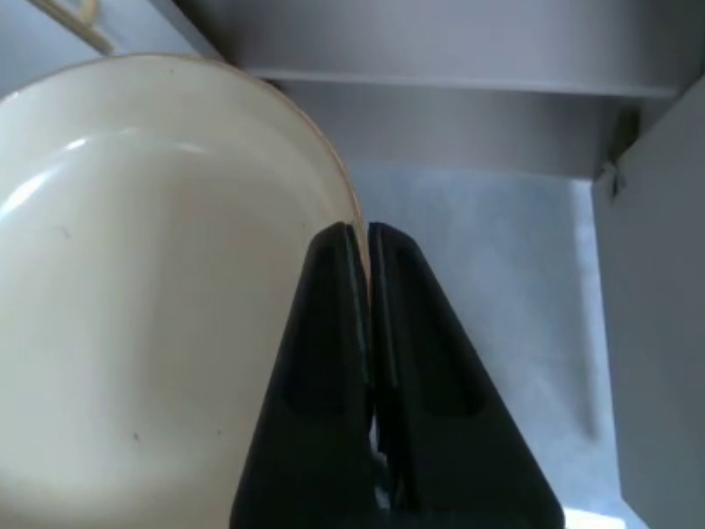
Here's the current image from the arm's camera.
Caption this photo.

A black gripper holds the rim of a cream-coloured dish beside an open cabinet.

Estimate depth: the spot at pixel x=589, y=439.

The depth of the spot at pixel x=589, y=439 is 0.839 m.

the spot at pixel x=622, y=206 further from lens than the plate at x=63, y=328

yes

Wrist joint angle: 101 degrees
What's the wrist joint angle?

101 degrees

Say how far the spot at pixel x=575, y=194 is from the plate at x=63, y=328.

The straight-line distance between the spot at pixel x=575, y=194 and the plate at x=63, y=328 is 0.803 m.

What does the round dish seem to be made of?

It looks like glazed ceramic or enamel.

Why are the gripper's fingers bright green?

They aren't green; the gripper's fingers are black.

